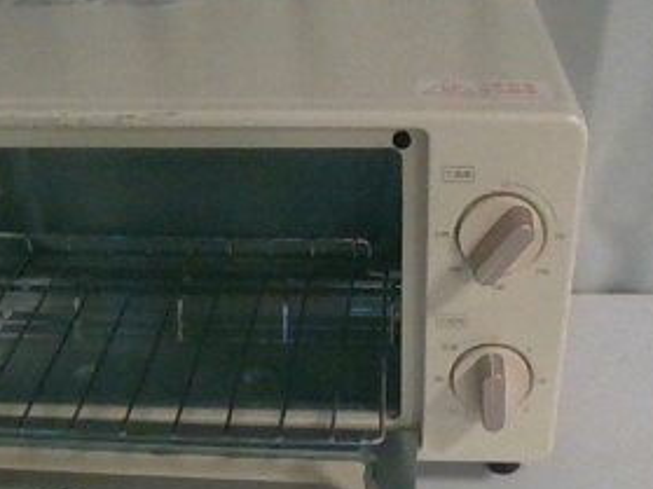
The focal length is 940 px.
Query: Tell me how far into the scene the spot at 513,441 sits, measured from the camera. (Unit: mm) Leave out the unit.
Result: 433
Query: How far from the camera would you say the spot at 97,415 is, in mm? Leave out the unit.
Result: 453
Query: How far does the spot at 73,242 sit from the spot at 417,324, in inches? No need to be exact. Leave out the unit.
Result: 11
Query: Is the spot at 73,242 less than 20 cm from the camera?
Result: No.
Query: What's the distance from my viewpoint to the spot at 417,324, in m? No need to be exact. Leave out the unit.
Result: 0.41
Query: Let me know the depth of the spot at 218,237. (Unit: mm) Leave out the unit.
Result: 584
